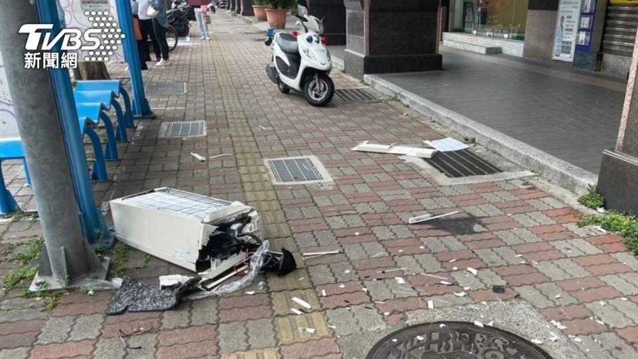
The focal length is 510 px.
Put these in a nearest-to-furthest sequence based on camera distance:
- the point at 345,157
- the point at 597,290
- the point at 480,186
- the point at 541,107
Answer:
the point at 597,290, the point at 480,186, the point at 345,157, the point at 541,107

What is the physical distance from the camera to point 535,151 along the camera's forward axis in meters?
5.31

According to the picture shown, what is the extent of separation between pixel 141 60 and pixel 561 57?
936 centimetres

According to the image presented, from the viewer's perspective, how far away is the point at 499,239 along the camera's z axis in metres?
3.91

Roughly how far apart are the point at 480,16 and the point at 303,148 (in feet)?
33.5

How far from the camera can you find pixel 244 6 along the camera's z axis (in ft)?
111

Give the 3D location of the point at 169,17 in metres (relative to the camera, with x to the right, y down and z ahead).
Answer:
(-4.93, -5.32, 16.67)

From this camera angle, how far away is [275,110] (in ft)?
26.6

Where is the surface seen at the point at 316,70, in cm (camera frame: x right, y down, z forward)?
(-5, -175, 816)

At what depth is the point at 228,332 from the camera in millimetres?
2902

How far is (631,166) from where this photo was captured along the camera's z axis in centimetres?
397

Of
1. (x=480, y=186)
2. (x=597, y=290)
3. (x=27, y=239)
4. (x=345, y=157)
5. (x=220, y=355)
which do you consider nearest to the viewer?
(x=220, y=355)

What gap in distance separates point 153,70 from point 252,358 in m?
10.8

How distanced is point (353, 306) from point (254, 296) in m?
0.63

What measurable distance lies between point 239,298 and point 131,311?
650 mm

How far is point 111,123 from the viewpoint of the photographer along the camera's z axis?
567 centimetres

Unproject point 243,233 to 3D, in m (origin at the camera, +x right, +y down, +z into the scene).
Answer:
(-0.52, 0.37, 3.51)

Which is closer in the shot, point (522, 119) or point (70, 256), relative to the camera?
point (70, 256)

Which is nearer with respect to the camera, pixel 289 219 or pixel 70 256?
pixel 70 256

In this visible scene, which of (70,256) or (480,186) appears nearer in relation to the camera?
(70,256)

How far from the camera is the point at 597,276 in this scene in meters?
3.39

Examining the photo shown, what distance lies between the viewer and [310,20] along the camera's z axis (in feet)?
27.2

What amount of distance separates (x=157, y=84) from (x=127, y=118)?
356 cm
